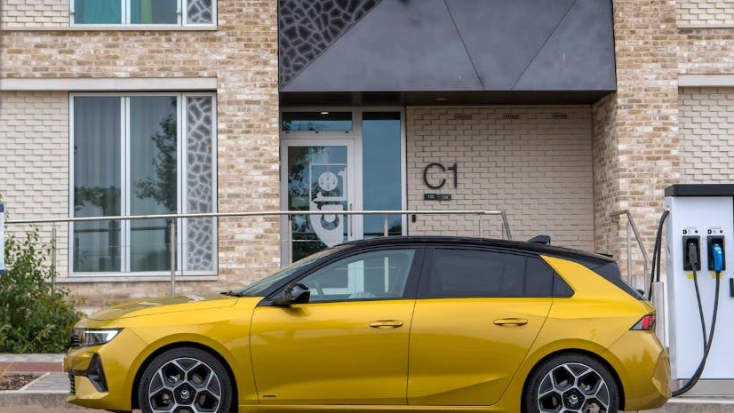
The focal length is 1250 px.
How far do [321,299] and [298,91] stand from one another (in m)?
7.97

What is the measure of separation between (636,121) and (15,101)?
8.64 metres

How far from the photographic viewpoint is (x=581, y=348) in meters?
9.44

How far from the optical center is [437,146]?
1870 centimetres

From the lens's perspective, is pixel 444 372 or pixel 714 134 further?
pixel 714 134

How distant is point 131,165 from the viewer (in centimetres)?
1732

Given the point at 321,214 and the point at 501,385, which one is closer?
the point at 501,385

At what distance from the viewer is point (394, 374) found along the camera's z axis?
9411mm

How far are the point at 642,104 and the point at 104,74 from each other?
746 cm

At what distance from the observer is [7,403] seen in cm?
1130

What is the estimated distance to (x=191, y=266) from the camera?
17.0 m

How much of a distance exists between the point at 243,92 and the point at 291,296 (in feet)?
26.8

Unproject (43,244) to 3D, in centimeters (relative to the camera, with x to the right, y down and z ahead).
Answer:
(-424, 50, 1643)

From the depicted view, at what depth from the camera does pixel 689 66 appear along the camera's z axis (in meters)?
17.5

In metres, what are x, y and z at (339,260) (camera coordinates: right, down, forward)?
(-0.22, 0.42, 9.75)

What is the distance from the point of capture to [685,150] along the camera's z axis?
17832 mm

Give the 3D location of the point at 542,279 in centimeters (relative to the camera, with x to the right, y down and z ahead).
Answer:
(139, 58, 982)

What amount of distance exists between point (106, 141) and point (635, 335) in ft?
32.4

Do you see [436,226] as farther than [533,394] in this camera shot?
Yes

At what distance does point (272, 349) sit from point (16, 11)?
31.6 ft

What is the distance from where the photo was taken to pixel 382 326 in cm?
943
